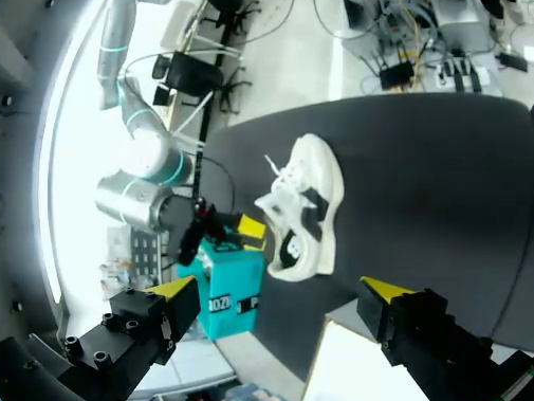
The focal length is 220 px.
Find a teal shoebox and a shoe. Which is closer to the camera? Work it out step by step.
Teal shoebox: at (228, 274), depth ≈ 54.4 cm
Shoe: at (304, 200), depth ≈ 38.5 cm
Comparison: 38.5 < 54.4
Closer: shoe
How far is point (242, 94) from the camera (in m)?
2.435
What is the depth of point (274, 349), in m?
0.559
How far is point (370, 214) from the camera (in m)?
0.368
